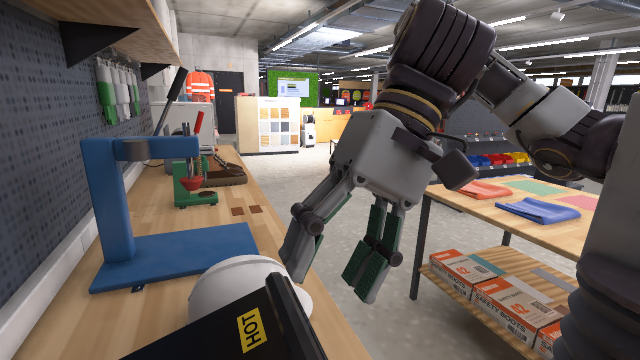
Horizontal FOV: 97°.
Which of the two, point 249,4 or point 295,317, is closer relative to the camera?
point 295,317

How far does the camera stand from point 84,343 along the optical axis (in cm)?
59.3

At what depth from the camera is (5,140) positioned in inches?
25.29

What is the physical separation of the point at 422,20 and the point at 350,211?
3.460m

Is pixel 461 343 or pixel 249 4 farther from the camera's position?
pixel 249 4

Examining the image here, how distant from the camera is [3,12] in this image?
2.215 ft

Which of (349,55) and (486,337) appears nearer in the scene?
(486,337)

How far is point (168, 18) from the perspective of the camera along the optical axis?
19.269 ft

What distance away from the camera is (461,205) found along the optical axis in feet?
5.137

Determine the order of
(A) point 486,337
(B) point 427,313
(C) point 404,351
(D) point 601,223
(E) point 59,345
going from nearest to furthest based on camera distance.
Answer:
(D) point 601,223
(E) point 59,345
(C) point 404,351
(A) point 486,337
(B) point 427,313

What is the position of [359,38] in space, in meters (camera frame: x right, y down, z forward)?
(1.205, -4.316, 8.737)

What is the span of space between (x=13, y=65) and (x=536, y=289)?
8.433 feet

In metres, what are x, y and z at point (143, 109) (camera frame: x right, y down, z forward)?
(-1.404, -0.561, 2.278)

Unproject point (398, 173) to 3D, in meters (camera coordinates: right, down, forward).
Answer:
(0.069, -0.006, 0.251)

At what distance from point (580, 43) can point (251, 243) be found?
11.840 meters

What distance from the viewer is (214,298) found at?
581mm

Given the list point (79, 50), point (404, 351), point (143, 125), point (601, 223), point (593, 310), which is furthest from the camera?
point (143, 125)

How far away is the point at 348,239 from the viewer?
9.611 ft

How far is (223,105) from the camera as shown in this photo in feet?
32.151

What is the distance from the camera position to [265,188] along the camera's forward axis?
4435 mm

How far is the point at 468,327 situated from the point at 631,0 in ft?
18.983

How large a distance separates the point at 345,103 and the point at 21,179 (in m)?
10.734

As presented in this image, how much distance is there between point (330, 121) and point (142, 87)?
22.183 feet
